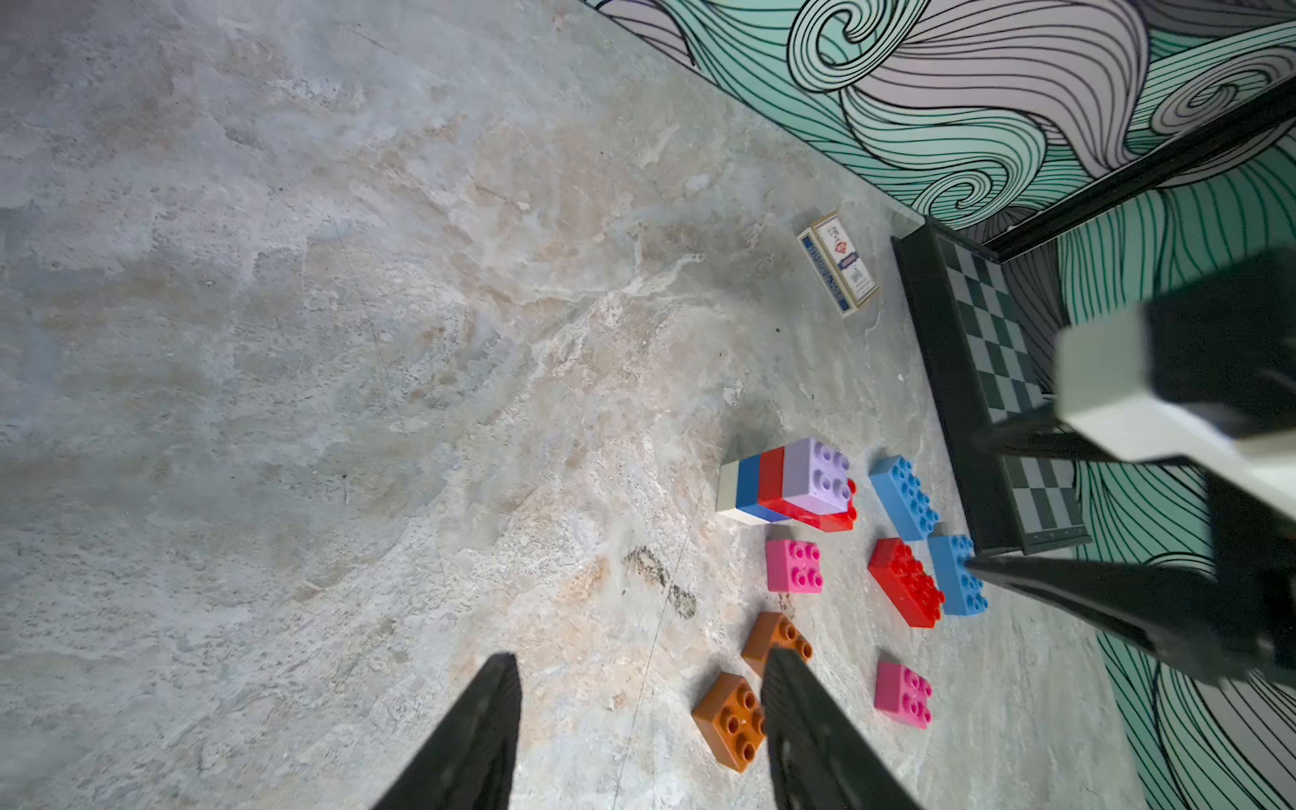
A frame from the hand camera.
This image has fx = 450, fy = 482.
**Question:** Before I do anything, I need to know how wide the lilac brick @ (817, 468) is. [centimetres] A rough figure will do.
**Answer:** around 4 centimetres

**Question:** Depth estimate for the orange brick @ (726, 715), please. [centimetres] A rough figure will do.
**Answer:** around 25 centimetres

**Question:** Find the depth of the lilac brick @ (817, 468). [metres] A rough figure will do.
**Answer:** around 0.26 metres

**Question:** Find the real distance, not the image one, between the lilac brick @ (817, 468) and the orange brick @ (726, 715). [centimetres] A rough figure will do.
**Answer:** around 14 centimetres

